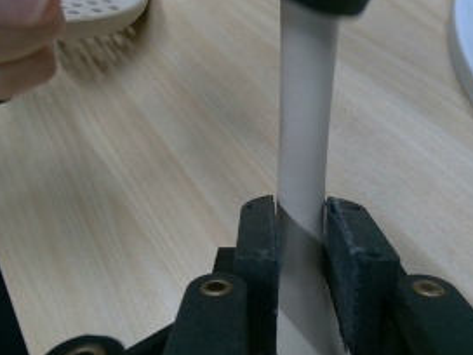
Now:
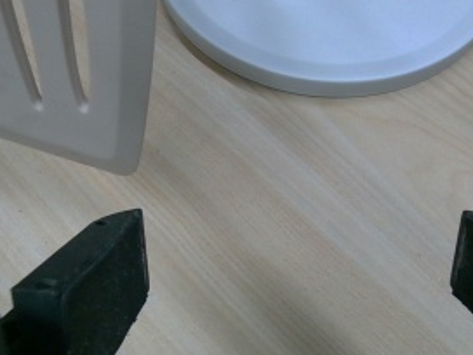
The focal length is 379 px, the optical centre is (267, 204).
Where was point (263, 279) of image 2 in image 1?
out of view
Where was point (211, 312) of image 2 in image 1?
out of view
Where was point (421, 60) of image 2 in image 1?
out of view
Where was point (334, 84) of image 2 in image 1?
out of view
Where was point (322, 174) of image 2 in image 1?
out of view
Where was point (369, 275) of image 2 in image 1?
out of view
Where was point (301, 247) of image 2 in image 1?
out of view
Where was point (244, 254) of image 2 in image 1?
out of view
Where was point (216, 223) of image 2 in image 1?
out of view
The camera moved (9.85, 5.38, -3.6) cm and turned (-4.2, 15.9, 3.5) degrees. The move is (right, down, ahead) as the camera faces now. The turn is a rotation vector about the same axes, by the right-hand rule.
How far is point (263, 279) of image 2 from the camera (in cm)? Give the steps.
Same point in image 1: out of view, so can't triangulate
Estimated depth ≈ 16.8 cm
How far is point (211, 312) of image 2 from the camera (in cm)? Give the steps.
Same point in image 1: out of view, so can't triangulate
Estimated depth ≈ 16.3 cm
